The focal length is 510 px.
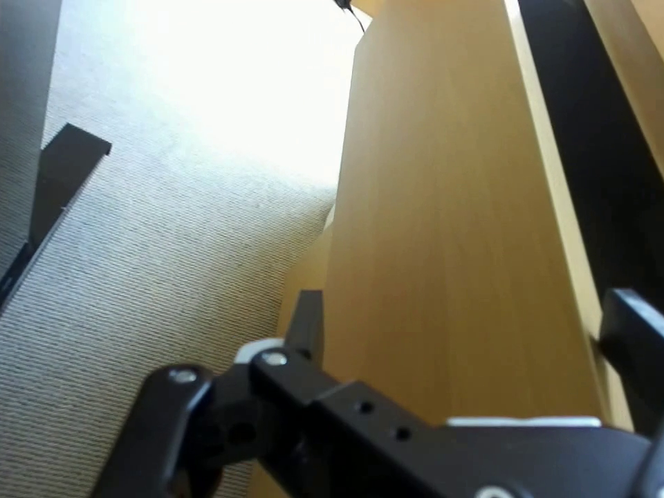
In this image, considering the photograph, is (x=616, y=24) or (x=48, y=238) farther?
(x=48, y=238)

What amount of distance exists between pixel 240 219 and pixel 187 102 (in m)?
0.304

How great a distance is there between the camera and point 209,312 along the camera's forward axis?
0.876 metres

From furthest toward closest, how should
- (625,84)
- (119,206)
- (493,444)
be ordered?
1. (119,206)
2. (625,84)
3. (493,444)

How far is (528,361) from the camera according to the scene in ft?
0.571

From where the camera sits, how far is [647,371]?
128 millimetres

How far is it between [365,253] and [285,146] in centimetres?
90.6

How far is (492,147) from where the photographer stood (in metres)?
0.247

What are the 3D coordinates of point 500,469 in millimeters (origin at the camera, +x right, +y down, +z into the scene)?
(25, 33, 74)

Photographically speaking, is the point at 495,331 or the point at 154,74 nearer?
the point at 495,331

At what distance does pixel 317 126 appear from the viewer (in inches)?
50.80

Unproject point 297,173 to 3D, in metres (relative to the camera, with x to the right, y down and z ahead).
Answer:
(-0.077, -0.171, 1.165)

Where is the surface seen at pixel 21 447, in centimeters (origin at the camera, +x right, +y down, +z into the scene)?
(-38.7, 24.9, 65.8)

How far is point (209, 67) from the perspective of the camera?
3.959 feet

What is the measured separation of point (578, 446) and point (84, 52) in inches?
46.43

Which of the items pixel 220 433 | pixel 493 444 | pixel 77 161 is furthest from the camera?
pixel 77 161

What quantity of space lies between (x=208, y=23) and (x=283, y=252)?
0.662m

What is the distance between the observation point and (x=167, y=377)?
108 mm

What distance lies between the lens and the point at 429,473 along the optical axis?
0.072m

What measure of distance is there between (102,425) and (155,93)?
2.230 ft

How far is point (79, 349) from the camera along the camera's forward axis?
75.0 centimetres

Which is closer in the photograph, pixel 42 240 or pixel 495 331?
pixel 495 331

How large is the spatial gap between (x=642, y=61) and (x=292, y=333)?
334mm
